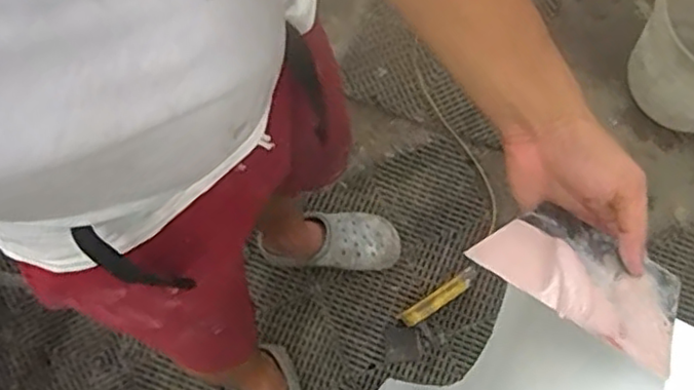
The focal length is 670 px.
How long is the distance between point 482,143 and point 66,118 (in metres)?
1.19

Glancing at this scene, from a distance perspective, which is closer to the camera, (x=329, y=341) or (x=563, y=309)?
(x=563, y=309)

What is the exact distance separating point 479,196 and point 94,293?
0.94m

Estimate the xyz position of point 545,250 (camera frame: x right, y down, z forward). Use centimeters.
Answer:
(13.7, 3.9, 44.5)

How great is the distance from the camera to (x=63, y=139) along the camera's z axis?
348mm

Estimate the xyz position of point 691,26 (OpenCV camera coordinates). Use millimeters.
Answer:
(789, -386, 1481)

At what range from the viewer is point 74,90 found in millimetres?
346

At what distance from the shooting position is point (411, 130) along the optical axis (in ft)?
4.89

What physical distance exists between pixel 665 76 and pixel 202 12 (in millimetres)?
1139

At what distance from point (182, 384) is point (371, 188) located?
56.5 centimetres

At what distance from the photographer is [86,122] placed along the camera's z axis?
35.7 cm

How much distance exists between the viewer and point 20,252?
23.89 inches

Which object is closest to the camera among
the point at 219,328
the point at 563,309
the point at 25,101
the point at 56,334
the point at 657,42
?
the point at 25,101

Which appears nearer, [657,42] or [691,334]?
[691,334]

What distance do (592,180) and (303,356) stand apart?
101.8 centimetres

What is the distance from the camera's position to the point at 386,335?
1368mm

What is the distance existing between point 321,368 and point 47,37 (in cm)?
111.3

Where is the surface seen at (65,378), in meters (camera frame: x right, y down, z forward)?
(-0.555, 0.372, 1.401)

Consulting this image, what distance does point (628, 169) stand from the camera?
427mm

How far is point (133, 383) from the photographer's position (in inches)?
55.30

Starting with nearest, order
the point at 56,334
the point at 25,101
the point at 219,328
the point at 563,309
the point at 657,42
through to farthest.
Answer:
the point at 25,101 → the point at 563,309 → the point at 219,328 → the point at 657,42 → the point at 56,334

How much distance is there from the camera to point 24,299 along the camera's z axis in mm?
1480
